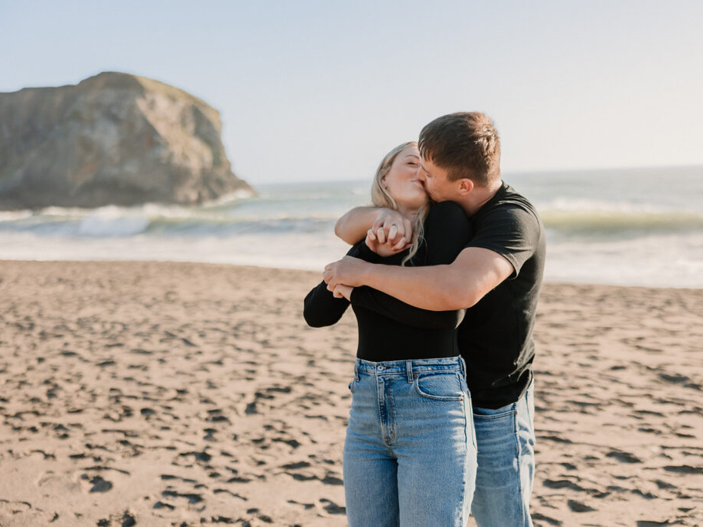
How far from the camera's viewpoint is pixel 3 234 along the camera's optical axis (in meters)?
25.8

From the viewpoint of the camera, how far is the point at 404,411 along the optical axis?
1.59 meters

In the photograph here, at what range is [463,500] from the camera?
5.11ft

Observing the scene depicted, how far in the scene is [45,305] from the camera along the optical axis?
926 cm

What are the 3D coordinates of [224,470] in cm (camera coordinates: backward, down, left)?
(-388, 134, 82)

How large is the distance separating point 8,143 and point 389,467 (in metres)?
55.9

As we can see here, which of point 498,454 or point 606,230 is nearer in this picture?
point 498,454

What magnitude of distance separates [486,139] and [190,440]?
3.53 m

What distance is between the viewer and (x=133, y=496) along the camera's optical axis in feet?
11.6

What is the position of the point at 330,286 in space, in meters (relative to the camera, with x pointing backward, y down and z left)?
(-1.72, 0.07, 0.06)

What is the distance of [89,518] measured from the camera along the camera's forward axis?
326 cm

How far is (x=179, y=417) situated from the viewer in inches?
188

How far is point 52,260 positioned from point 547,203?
25272mm

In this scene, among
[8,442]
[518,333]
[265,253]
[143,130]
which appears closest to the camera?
[518,333]

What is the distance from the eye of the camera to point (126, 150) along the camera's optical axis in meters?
44.6

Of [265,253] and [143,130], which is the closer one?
[265,253]

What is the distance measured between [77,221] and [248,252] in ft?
38.6

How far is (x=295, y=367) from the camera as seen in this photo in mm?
6023

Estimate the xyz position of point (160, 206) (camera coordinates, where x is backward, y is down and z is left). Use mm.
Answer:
(-45294, -4320, 14474)

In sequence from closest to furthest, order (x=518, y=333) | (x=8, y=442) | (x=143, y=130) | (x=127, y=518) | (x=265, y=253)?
(x=518, y=333)
(x=127, y=518)
(x=8, y=442)
(x=265, y=253)
(x=143, y=130)

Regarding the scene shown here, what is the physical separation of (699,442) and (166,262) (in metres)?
13.5

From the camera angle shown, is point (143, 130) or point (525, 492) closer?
point (525, 492)

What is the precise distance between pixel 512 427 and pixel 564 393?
3.55m
